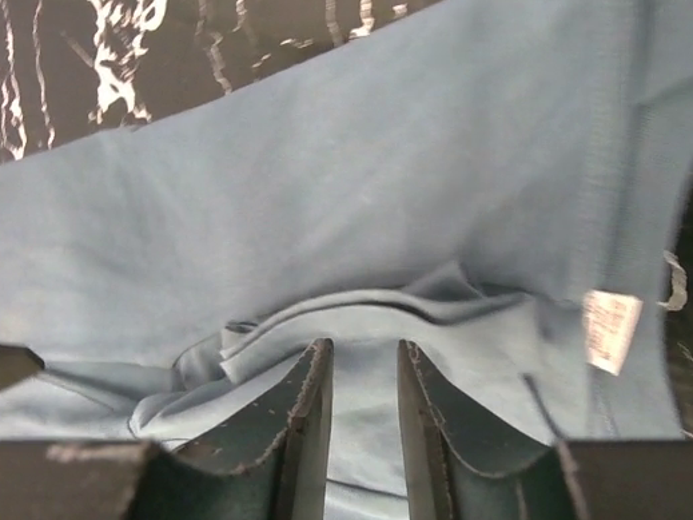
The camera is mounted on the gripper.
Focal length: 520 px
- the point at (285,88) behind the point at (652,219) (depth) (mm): 58
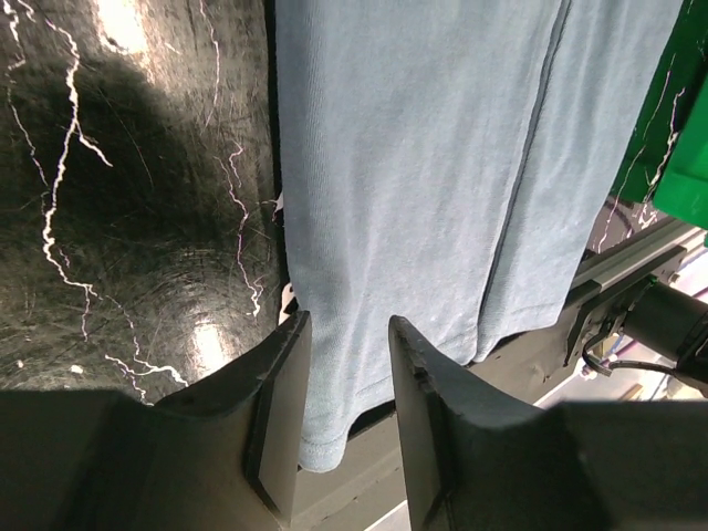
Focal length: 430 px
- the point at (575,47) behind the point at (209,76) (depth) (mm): 73
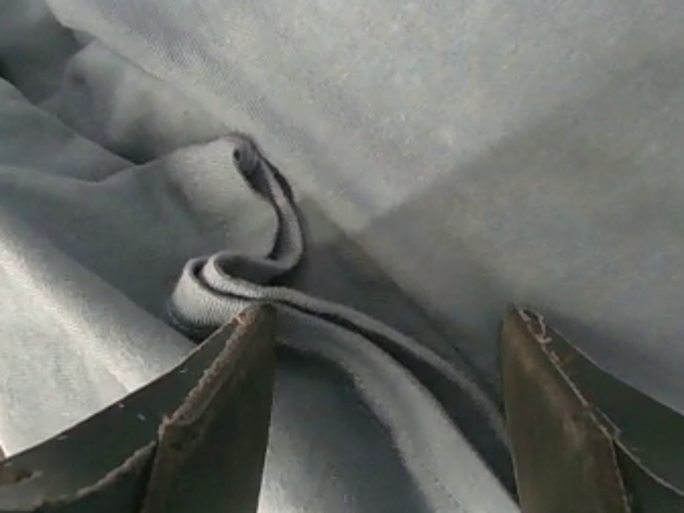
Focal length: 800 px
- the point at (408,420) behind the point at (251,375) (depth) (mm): 33
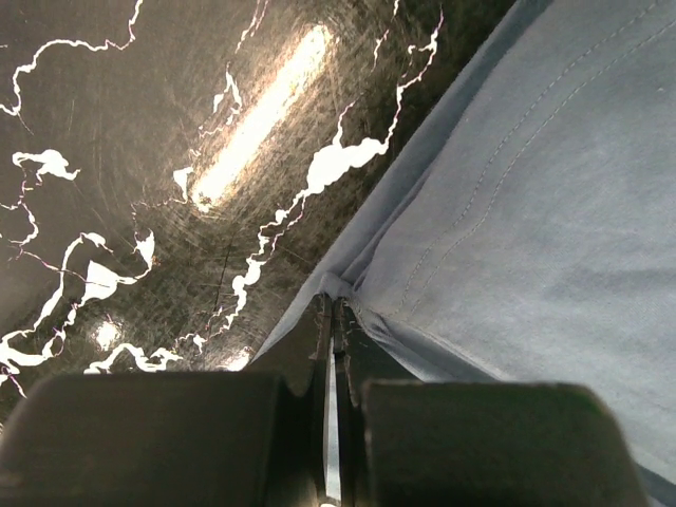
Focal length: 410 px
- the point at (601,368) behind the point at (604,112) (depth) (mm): 37
